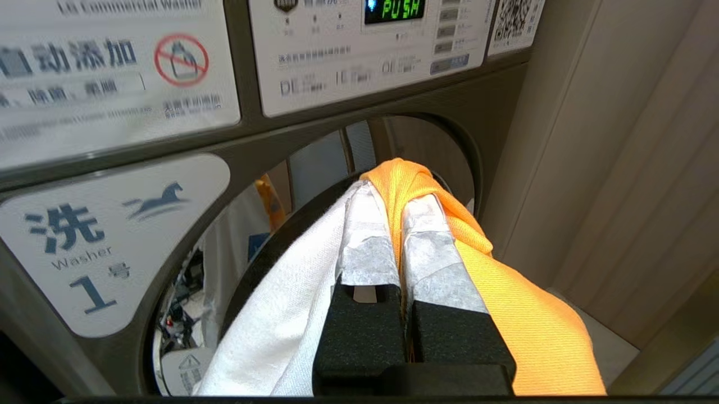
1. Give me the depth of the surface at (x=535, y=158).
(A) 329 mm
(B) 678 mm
B
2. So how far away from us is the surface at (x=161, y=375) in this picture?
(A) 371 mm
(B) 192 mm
A
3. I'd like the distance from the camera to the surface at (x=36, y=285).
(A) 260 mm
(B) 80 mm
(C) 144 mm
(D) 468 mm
A
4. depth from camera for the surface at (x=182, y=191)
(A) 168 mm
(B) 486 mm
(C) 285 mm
C
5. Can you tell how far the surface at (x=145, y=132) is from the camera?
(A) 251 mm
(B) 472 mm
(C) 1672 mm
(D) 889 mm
A
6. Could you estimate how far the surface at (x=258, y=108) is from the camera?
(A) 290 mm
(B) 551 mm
A
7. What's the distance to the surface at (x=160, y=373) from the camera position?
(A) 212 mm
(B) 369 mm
B
